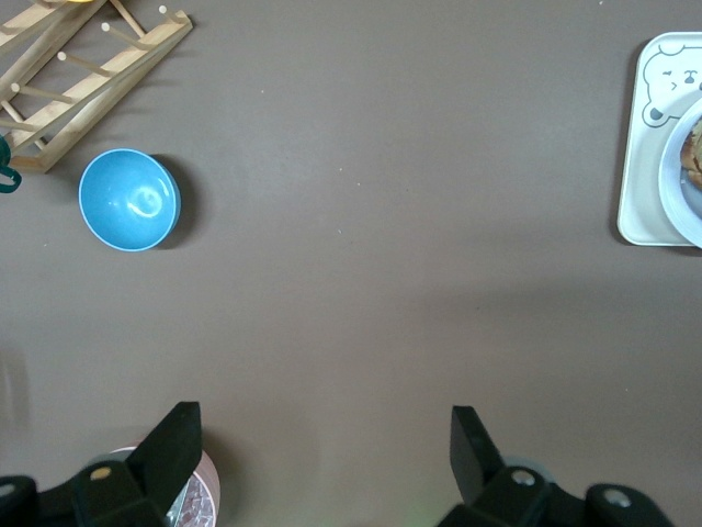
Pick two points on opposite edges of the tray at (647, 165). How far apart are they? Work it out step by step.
Real size ≈ 26.8 cm
Edges: (653, 245), (668, 34)
Size in pixels = √((668 − 653)² + (245 − 34)²) = 212 px
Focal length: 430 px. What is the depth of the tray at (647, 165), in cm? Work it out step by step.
Distance = focal length × real size ÷ size in pixels = 430 × 26.8 ÷ 212 = 54.4 cm
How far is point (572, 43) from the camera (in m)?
0.547
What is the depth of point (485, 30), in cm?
54.9
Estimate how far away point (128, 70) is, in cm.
54.9
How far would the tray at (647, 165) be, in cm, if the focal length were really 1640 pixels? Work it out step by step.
Distance = focal length × real size ÷ size in pixels = 1640 × 26.8 ÷ 212 = 207.3 cm
